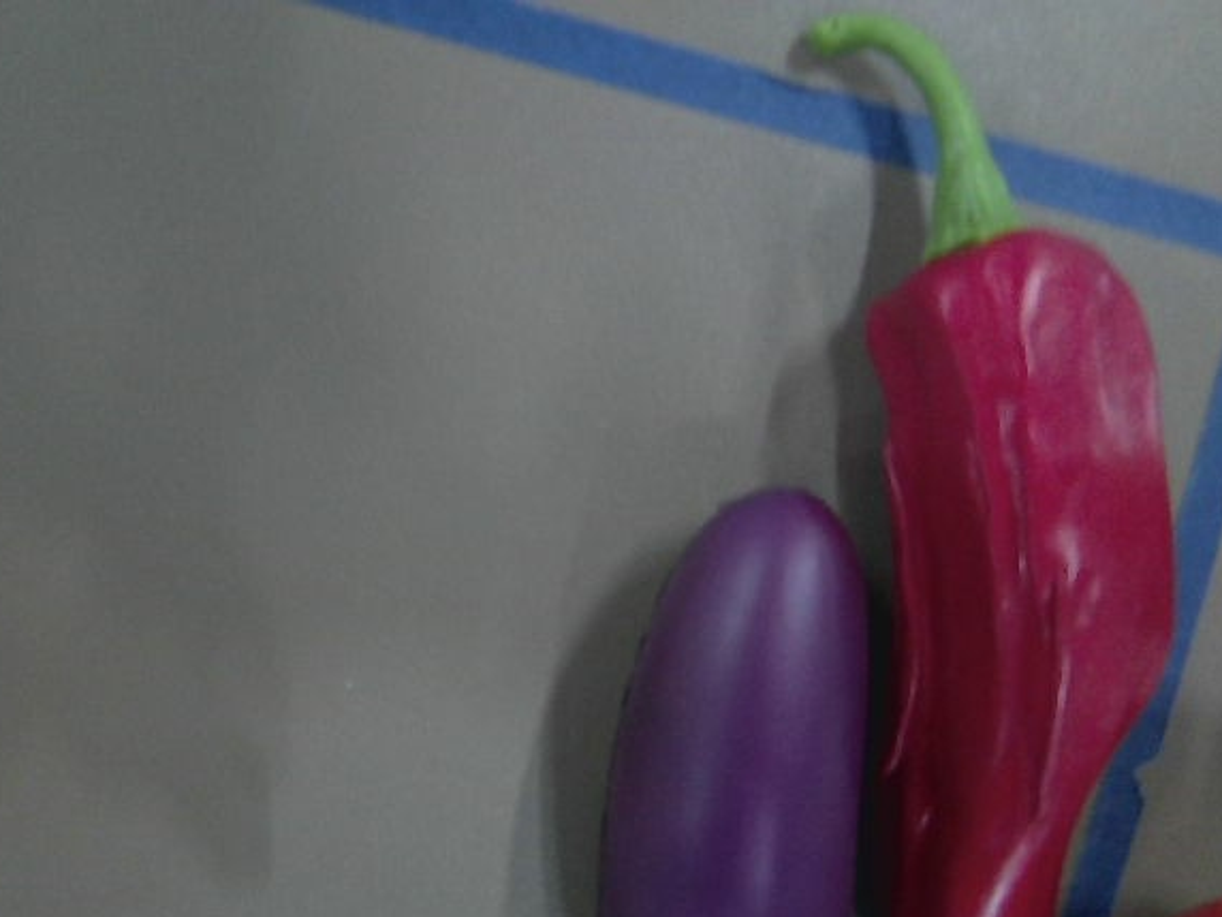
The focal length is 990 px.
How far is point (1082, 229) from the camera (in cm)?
18.1
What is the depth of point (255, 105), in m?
0.171
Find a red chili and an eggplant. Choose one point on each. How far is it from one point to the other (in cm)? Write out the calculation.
Red chili: at (1011, 351), depth ≈ 15.5 cm
Eggplant: at (735, 759), depth ≈ 16.0 cm
Difference in the image plane ≈ 7.8 cm
Depth difference = 16.0 − 15.5 = 0.5 cm
Distance = √(difference in the image plane² + depth difference²) = √(7.8² + 0.5²) = 7.8 cm
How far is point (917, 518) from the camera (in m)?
0.168
